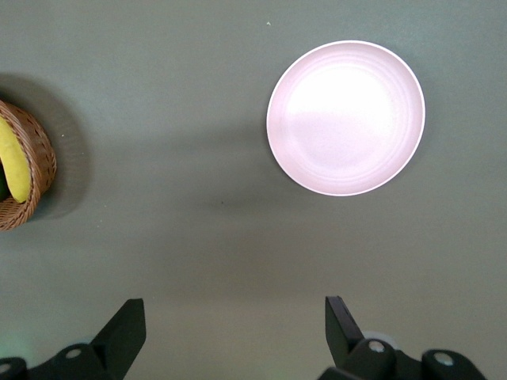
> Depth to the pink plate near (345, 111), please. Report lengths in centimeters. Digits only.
40.5
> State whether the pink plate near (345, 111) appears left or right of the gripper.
right
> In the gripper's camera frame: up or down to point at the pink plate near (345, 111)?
up
